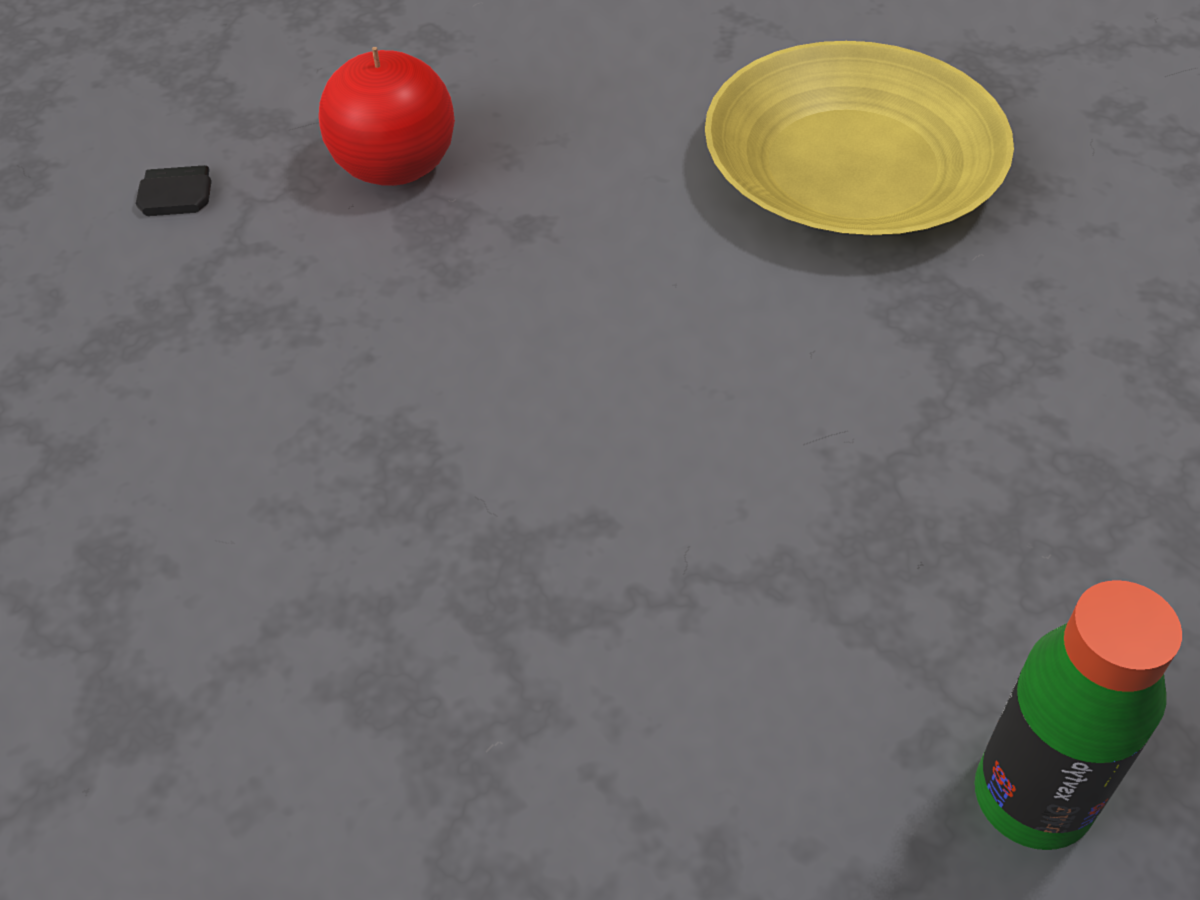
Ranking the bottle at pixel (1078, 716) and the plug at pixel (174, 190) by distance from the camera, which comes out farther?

the plug

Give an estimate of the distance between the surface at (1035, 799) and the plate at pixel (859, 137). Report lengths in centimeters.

38.4 cm

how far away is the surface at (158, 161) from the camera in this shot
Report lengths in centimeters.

70.9 cm

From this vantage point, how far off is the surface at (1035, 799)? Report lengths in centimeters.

44.0 cm

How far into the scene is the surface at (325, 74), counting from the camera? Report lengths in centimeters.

75.4 cm

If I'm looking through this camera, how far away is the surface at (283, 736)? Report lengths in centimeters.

49.8 cm

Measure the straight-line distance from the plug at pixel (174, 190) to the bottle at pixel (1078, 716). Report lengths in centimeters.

50.6 cm

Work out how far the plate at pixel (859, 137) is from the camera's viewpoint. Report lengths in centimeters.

70.3 cm

